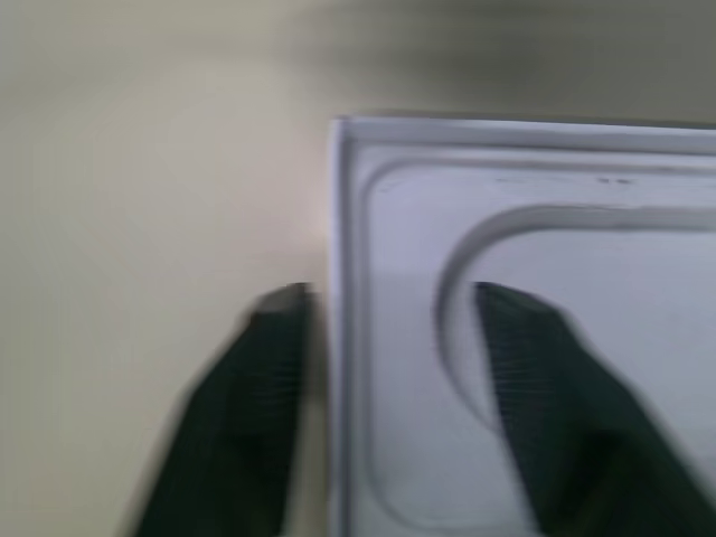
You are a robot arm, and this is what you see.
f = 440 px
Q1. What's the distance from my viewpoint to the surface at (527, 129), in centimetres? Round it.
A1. About 12 centimetres.

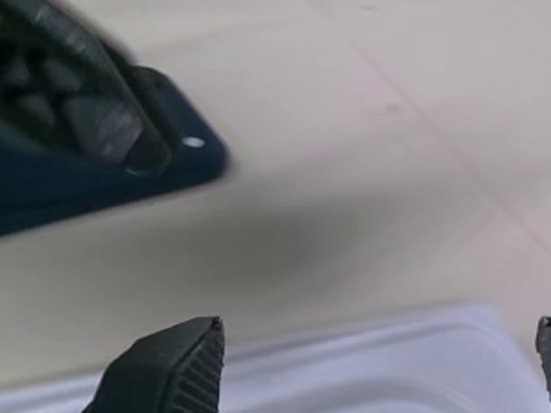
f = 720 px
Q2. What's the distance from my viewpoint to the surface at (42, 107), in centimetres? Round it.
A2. About 15 centimetres.

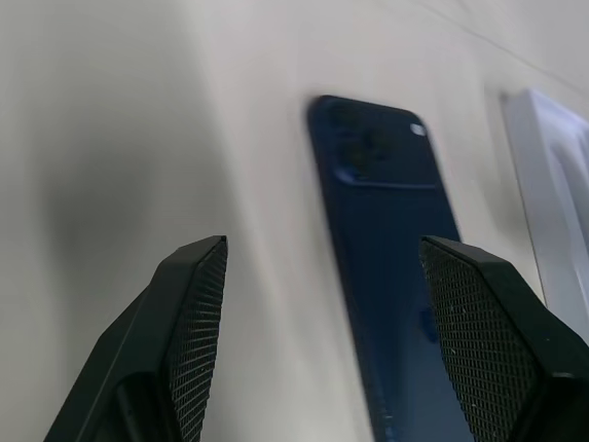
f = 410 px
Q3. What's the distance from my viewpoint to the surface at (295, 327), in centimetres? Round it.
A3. About 15 centimetres.

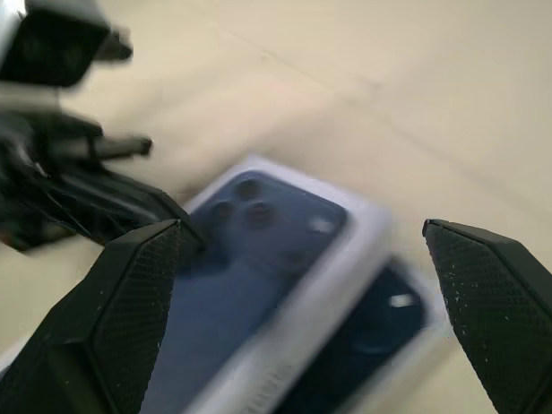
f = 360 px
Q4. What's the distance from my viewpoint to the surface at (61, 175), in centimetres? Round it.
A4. About 15 centimetres.

